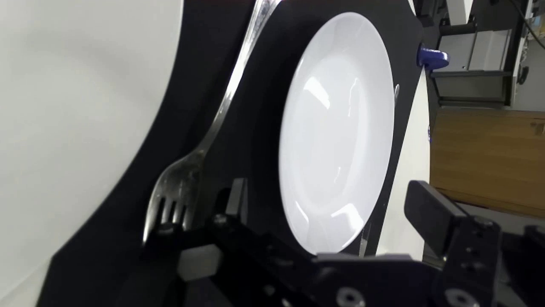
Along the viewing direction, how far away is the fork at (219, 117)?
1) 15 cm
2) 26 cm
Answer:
1
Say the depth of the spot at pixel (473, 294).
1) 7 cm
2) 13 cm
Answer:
1
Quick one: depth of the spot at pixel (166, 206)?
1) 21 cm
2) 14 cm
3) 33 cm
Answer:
2
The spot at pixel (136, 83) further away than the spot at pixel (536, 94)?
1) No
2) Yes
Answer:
1
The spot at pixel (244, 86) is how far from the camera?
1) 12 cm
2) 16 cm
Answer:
2
